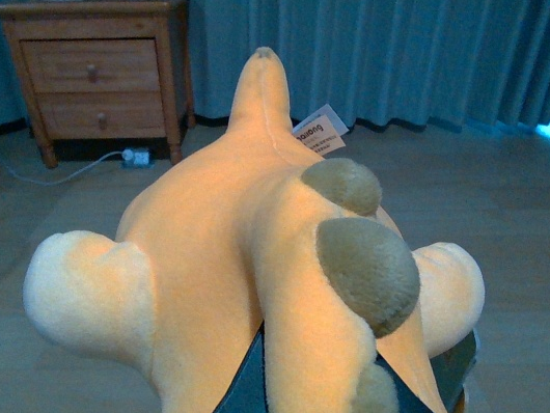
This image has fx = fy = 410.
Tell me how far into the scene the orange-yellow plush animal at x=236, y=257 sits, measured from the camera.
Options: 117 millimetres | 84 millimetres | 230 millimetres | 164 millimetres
117 millimetres

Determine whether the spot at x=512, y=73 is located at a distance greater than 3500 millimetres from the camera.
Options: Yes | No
No

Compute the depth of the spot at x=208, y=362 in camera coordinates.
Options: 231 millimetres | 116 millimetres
116 millimetres

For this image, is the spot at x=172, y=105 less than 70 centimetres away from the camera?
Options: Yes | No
No

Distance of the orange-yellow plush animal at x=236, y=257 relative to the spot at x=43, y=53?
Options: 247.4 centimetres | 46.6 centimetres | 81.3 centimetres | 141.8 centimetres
141.8 centimetres

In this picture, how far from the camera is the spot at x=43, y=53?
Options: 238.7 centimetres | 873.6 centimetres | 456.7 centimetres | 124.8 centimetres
124.8 centimetres

